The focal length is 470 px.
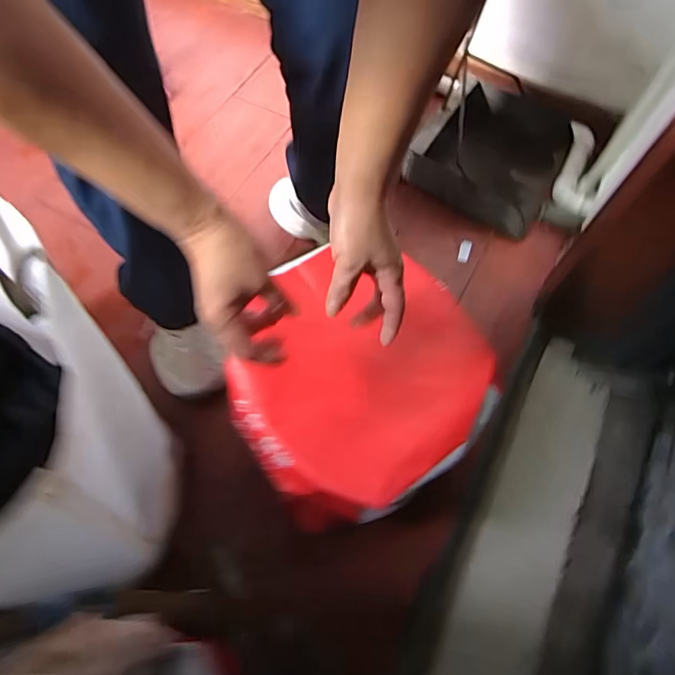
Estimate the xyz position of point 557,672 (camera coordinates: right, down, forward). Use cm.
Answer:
(28.6, 43.5, 60.4)

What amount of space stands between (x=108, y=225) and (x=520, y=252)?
2.077ft

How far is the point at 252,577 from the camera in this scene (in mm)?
588

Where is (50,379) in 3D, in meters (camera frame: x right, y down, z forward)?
(-0.335, 0.049, 0.543)

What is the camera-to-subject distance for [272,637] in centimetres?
55.3

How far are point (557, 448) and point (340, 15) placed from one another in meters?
0.620

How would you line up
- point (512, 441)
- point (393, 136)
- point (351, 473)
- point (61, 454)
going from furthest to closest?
1. point (512, 441)
2. point (351, 473)
3. point (61, 454)
4. point (393, 136)

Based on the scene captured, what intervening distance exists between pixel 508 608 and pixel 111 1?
79.6 centimetres

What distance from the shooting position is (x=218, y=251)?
31.5 cm

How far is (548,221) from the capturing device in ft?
2.723

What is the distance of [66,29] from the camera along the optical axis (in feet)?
0.826

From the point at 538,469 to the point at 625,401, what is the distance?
18.3 centimetres

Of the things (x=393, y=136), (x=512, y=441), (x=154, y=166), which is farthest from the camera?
(x=512, y=441)

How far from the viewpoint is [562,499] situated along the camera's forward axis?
0.665 m

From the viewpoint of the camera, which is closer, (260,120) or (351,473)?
(351,473)

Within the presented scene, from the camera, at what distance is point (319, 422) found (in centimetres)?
49.1

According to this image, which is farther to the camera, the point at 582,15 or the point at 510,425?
the point at 582,15

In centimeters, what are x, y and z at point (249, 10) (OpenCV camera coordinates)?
(-19.0, -70.7, 100.6)

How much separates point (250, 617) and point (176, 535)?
0.134 metres

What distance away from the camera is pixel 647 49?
0.761 m

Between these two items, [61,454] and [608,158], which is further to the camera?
[608,158]

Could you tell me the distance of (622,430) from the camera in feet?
2.315

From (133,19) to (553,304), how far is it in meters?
0.664
